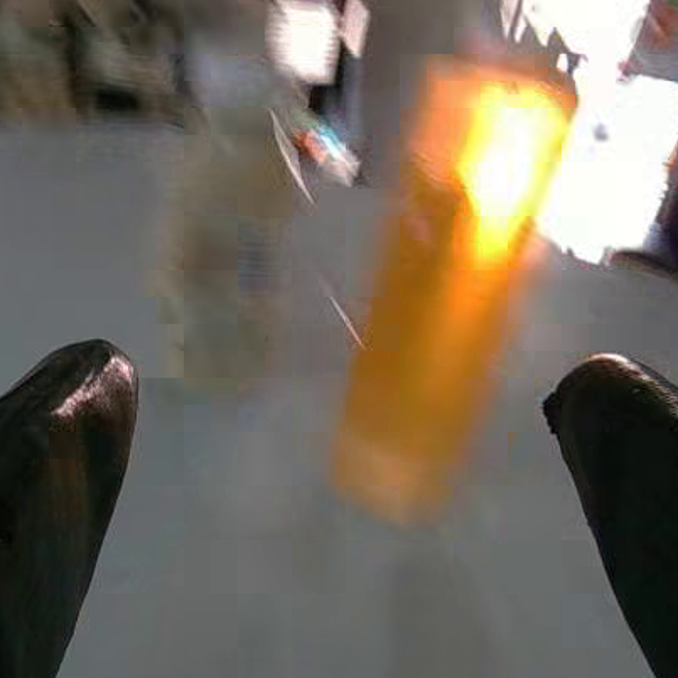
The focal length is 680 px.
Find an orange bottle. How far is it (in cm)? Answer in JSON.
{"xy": [435, 282], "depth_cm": 22.7}
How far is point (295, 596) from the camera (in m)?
0.194
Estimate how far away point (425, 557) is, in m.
0.220
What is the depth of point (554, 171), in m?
0.209
